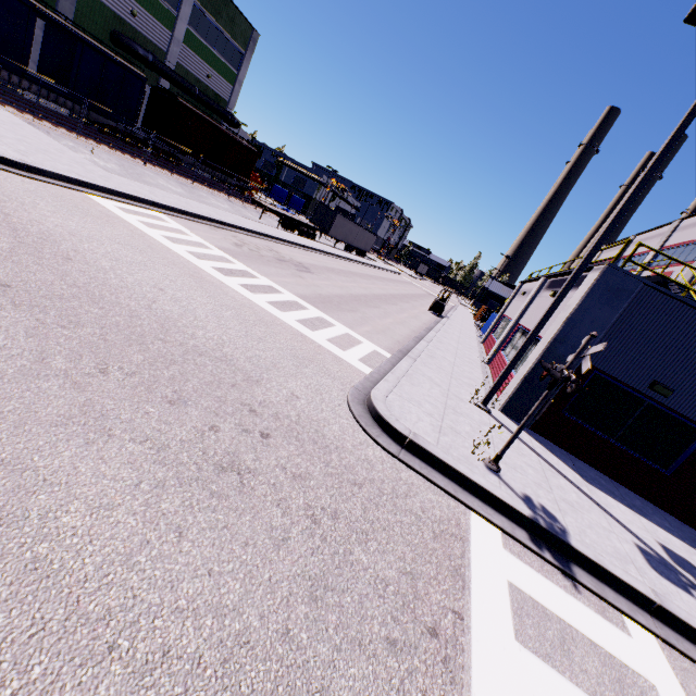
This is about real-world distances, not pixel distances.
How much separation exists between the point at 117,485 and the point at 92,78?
29.4 meters

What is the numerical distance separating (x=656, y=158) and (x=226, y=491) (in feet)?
35.9

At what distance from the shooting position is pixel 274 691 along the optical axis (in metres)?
2.35

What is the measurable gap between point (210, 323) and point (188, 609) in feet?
17.2

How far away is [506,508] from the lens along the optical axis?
568 centimetres

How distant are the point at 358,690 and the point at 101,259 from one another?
813 centimetres

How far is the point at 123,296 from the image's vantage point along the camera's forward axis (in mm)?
6199

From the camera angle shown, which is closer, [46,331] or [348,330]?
[46,331]

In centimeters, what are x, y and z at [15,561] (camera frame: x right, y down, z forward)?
(-220, 141, 230)

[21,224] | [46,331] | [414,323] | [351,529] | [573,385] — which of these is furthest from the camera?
[414,323]

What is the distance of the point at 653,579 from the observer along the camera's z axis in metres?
5.77

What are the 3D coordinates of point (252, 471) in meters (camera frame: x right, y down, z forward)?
(-1.09, 1.42, 4.00)

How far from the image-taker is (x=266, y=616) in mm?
2738

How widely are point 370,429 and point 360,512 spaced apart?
195cm

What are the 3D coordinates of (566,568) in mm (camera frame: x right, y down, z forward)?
(3253, 3285, 5191)

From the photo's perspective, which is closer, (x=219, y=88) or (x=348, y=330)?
(x=348, y=330)

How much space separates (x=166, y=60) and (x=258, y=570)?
1572 inches

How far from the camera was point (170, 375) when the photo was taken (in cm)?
484

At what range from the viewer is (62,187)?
33.7ft

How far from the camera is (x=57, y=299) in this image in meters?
5.14

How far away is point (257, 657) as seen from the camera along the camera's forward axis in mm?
2473

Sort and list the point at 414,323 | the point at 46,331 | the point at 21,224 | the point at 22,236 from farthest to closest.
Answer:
the point at 414,323
the point at 21,224
the point at 22,236
the point at 46,331

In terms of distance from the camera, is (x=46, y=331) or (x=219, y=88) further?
(x=219, y=88)
